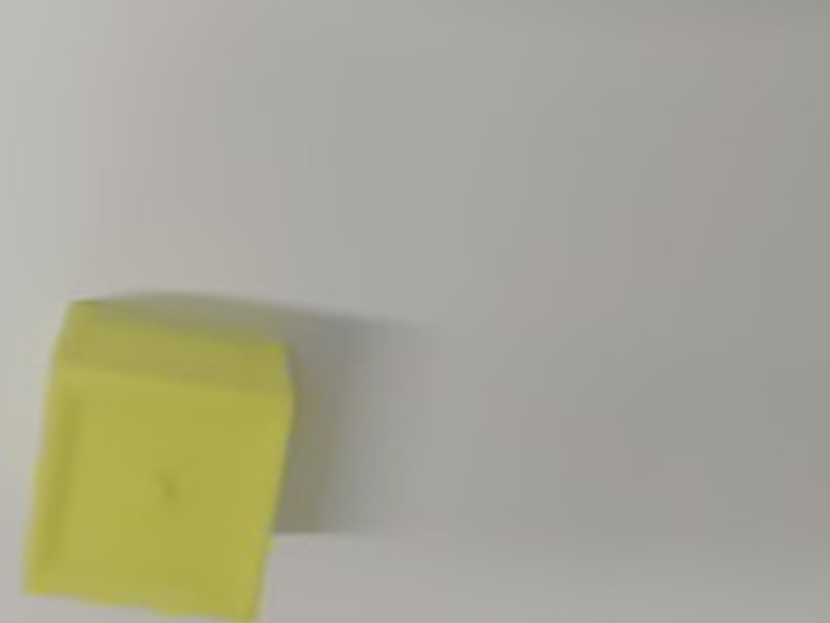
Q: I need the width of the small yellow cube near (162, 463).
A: roughly 0.053 metres
